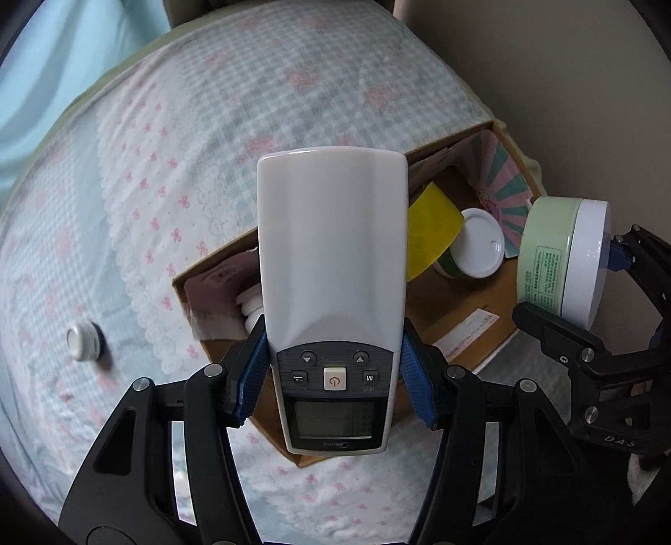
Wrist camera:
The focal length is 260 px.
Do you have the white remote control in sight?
yes

